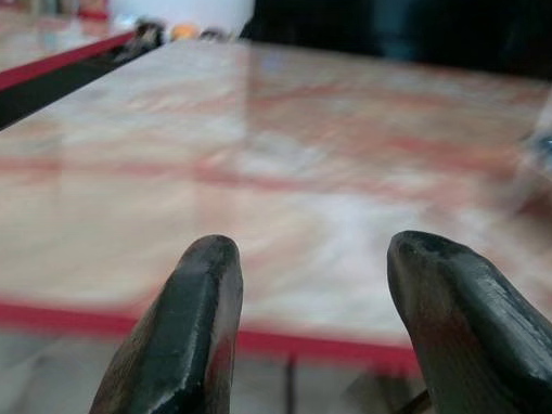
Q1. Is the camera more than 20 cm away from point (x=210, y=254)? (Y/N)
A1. N

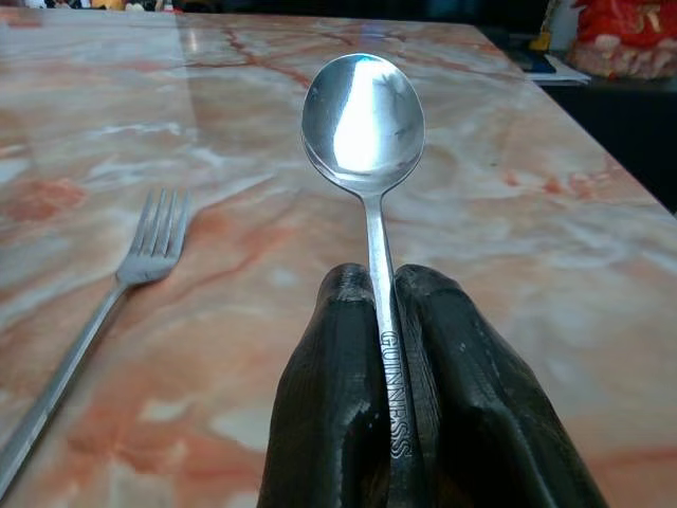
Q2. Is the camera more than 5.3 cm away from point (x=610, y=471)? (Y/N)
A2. Y

